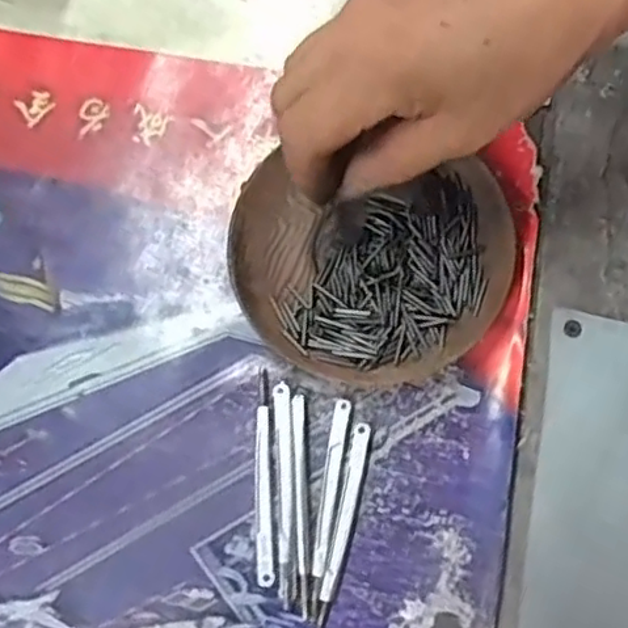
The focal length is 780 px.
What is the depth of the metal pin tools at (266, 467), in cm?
32.1
